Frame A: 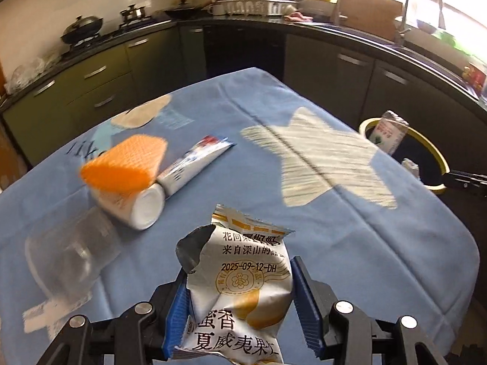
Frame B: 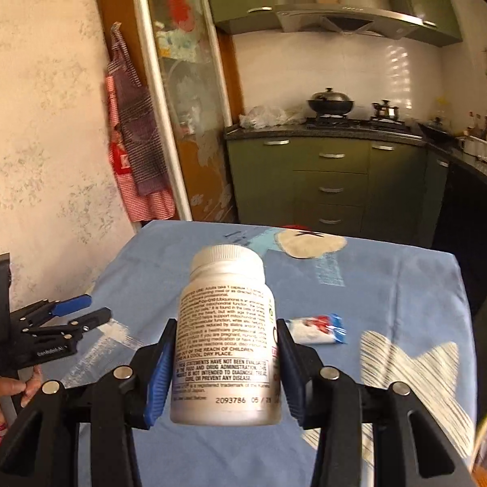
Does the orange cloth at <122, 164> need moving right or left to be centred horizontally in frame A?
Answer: right
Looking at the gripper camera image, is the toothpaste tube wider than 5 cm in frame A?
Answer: no
